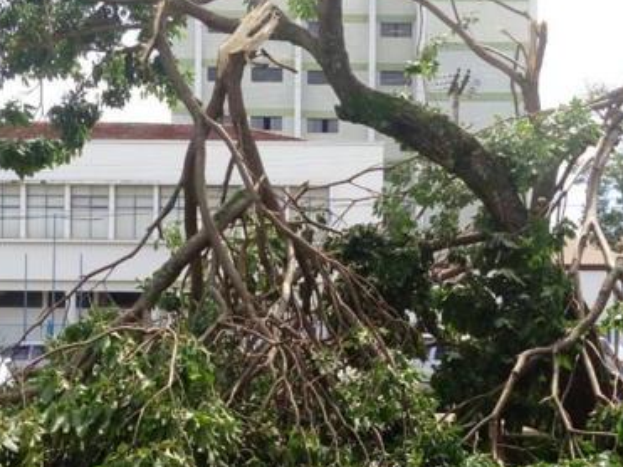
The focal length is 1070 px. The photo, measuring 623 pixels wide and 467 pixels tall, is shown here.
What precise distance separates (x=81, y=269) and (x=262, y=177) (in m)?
24.3

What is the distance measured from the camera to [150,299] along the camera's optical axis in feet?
29.5

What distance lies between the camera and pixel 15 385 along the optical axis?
806cm

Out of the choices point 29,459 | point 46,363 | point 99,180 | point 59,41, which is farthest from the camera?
point 99,180

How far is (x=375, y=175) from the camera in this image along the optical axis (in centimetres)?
3351

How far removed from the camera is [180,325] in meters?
7.73

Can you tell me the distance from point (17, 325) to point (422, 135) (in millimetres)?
27324

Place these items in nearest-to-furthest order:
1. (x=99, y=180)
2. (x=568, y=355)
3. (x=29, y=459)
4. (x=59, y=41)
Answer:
1. (x=29, y=459)
2. (x=568, y=355)
3. (x=59, y=41)
4. (x=99, y=180)

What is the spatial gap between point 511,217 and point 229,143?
3158mm

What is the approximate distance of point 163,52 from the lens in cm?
1127

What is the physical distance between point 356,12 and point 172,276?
1690 inches

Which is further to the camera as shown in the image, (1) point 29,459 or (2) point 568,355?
(2) point 568,355

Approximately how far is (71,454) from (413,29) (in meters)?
45.9

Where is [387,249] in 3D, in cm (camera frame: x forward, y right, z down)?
(1102, 78, 17)

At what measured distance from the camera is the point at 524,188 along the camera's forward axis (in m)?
10.9

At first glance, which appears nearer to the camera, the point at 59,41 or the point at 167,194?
the point at 59,41

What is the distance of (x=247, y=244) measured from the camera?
1059 cm

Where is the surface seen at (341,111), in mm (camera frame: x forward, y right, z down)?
(11413, 317, -1279)

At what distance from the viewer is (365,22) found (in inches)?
1995

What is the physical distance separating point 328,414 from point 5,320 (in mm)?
29599

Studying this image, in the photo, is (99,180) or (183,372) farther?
(99,180)

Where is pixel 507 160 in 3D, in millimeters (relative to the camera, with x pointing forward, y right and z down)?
(10894, 1979, -730)

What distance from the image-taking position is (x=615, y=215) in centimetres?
3800
